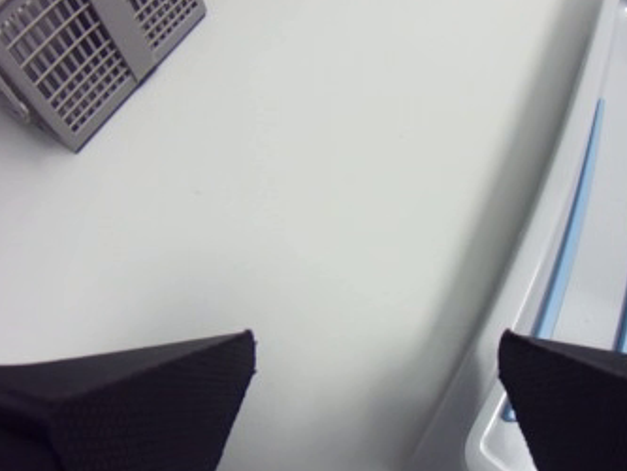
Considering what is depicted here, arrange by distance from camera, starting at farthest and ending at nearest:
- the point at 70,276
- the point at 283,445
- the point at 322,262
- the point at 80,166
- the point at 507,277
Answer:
1. the point at 80,166
2. the point at 70,276
3. the point at 322,262
4. the point at 283,445
5. the point at 507,277

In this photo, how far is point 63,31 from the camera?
7.84 inches

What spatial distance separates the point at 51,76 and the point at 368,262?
8.37 inches

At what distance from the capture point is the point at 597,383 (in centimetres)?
5.8

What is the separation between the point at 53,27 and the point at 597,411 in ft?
0.92

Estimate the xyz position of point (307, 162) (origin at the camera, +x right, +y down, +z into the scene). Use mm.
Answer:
(-3, -36, 211)

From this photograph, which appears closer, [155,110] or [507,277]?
[507,277]

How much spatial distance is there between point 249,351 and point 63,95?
215mm

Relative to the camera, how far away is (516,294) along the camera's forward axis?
12.4cm

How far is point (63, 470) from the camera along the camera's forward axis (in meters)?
0.04

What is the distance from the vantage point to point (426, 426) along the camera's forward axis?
14.9cm

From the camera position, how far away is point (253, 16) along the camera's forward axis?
0.911 ft

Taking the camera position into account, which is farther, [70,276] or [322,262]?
[70,276]

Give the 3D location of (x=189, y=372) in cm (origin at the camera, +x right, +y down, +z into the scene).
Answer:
(-2.6, 2.7, 8.2)

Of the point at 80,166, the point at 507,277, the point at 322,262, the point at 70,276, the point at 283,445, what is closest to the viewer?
the point at 507,277

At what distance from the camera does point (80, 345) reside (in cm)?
19.3

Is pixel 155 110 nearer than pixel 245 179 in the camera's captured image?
No

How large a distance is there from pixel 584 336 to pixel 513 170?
0.09m

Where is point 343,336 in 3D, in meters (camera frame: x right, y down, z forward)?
(0.012, 0.041, 0.171)

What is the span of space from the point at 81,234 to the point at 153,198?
51 mm

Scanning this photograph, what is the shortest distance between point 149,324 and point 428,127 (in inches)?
6.60

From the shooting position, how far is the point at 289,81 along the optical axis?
0.24 meters

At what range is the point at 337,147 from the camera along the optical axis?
21.1cm
